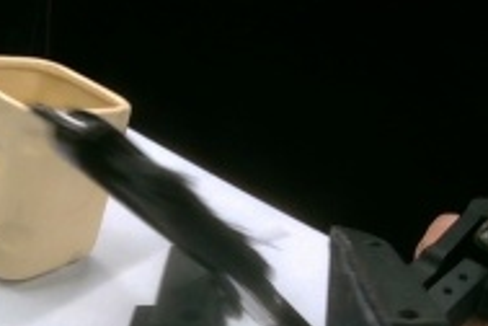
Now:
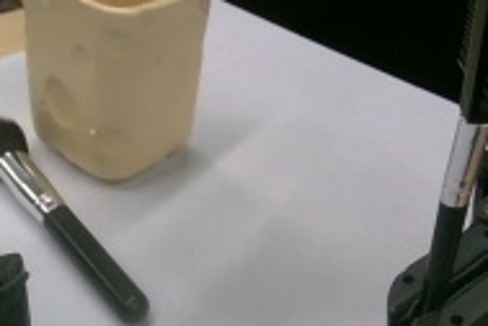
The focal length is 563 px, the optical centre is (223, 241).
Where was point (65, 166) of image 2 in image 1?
out of view
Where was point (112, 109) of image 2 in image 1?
[18, 206]
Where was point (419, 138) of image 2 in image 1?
[313, 273]
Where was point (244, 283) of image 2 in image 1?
out of view
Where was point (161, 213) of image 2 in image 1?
[55, 317]
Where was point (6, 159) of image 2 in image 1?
out of view
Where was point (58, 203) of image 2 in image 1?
out of view
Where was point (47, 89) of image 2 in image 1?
out of view
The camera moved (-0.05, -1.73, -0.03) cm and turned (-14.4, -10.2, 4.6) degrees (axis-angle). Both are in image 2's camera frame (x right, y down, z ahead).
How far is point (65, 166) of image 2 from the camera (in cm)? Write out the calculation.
Same point in image 1: out of view, so can't triangulate
Depth ≈ 34.5 cm
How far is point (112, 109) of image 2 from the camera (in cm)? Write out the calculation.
Same point in image 1: (18, 206)
Lens distortion: small
With the camera's turn undone = (18, 206) rotated by (14.4, 10.2, -4.6) degrees = (112, 77)
Parallax in y = 77 − 109 = -32 px
Pixels from centre = 77 − 241 = -164 px
Depth = (focal length × move down − pixels from centre × move ahead) ÷ parallax = (563 × (-1.73) − (-164) × (-0.03)) ÷ (-32) = (-973.99 − 4.92) ÷ (-32) = -978.91 ÷ (-32) = 30.6 cm
